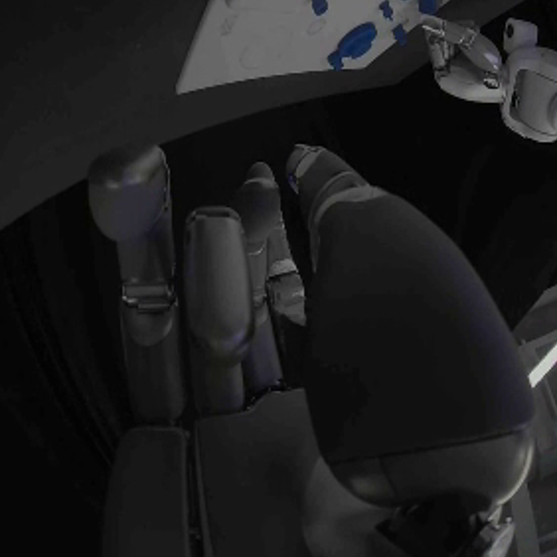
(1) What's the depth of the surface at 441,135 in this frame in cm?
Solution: 77.1 cm
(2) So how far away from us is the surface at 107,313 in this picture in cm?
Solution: 82.9 cm
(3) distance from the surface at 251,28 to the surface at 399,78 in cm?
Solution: 73.4 cm
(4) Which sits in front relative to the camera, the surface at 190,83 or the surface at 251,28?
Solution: the surface at 251,28
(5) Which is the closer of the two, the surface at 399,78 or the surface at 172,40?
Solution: the surface at 172,40
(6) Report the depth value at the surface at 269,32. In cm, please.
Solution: 21.5 cm
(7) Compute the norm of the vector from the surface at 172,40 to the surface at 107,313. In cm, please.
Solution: 85.8 cm
